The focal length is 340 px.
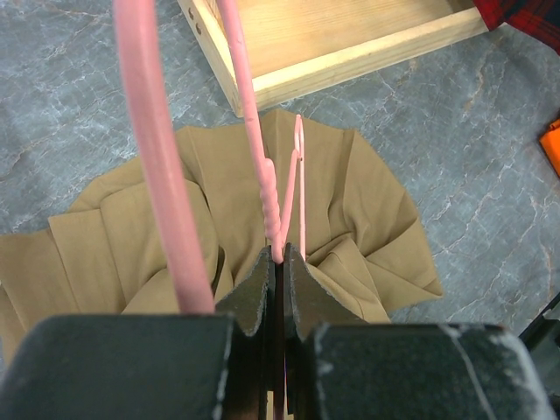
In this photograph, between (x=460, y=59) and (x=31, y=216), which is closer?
(x=31, y=216)

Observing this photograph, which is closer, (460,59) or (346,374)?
(346,374)

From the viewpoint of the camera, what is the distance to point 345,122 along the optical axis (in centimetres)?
44.1

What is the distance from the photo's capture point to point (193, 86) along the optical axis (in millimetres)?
407

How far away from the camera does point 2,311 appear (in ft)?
1.025

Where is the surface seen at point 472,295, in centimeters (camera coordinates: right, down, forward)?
(23.2, 10.4, 42.1)

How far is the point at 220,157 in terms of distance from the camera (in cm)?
38.9

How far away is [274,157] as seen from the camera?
38.5 centimetres

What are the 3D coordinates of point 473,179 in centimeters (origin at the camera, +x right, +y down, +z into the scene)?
(25.7, -4.3, 46.3)

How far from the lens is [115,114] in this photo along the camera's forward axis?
14.92 inches

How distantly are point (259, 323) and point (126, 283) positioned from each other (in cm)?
31.3

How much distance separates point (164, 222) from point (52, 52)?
436 millimetres

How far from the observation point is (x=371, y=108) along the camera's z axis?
45.5cm

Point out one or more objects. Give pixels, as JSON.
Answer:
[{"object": "pink hanger", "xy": [162, 175]}]

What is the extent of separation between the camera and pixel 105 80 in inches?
15.18

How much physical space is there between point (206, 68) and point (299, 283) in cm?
38.4

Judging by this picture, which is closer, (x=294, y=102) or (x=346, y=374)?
(x=346, y=374)

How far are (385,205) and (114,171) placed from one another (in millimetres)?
306
